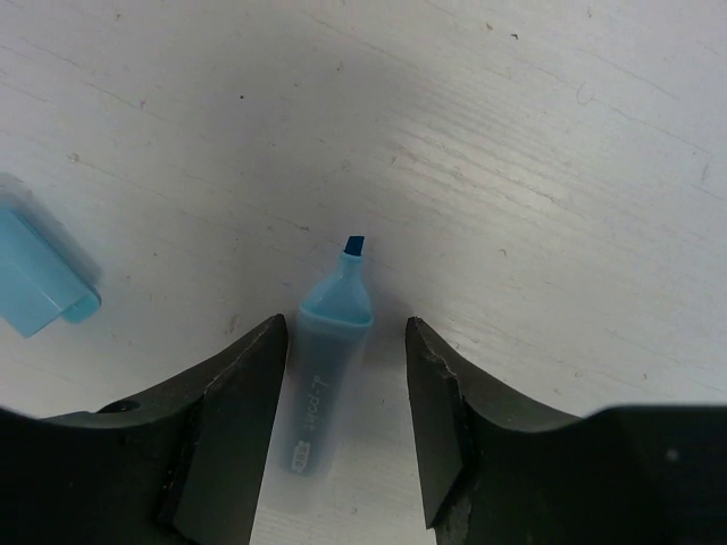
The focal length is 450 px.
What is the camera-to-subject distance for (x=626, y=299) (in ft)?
0.489

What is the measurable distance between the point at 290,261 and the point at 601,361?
114 mm

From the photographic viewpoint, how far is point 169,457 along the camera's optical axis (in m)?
0.062

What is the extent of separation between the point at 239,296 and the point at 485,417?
98 millimetres

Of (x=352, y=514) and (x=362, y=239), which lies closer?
(x=362, y=239)

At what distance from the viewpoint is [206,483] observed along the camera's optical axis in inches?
2.98

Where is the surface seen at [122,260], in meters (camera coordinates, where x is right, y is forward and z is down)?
(-0.077, 0.141, -0.006)

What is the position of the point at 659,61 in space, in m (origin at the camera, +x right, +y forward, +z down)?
(0.085, 0.126, -0.063)

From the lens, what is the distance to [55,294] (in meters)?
0.128

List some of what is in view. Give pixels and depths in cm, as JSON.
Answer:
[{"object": "light-blue eraser", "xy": [40, 284], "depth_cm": 12.7}, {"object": "uncapped blue highlighter marker", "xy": [328, 375], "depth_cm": 14.3}]

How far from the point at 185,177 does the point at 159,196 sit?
0.034 ft

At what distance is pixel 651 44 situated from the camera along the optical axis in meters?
0.125

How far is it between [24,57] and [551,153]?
15.4cm

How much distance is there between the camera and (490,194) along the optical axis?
13.7cm

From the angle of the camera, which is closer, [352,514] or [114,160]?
[114,160]

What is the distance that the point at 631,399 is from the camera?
161 millimetres

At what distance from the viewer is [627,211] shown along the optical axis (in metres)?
0.140
